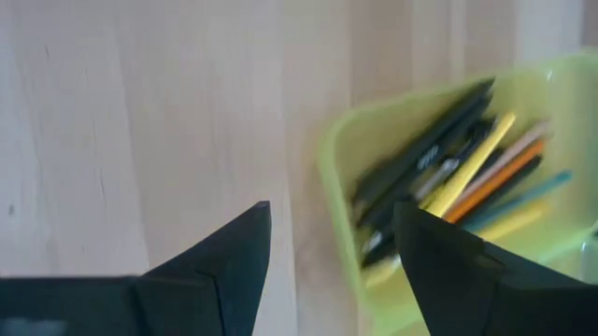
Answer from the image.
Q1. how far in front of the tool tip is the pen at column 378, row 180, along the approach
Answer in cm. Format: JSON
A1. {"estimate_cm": 9.5}

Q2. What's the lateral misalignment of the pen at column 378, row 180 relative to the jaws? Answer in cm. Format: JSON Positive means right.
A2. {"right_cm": 4.5}

